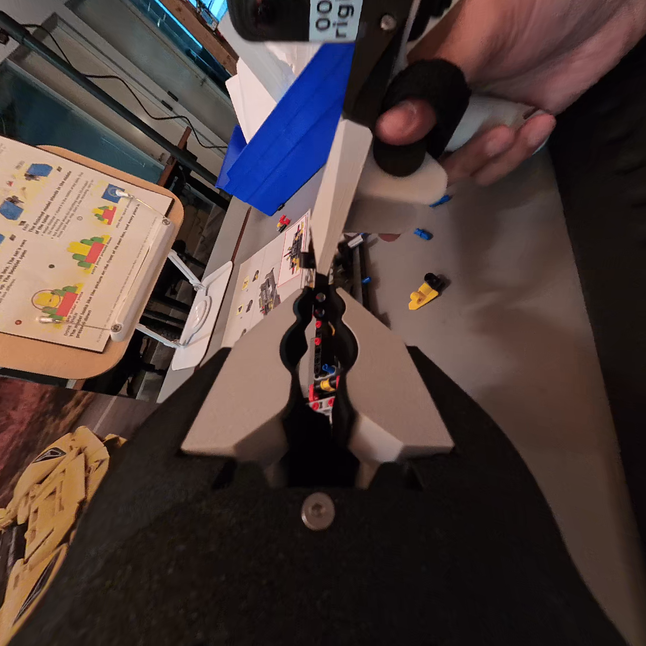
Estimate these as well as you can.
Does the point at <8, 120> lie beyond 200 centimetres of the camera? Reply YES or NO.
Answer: YES
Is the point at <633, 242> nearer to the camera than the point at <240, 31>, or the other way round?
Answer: the point at <633, 242>
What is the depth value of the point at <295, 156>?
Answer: 40.7 centimetres
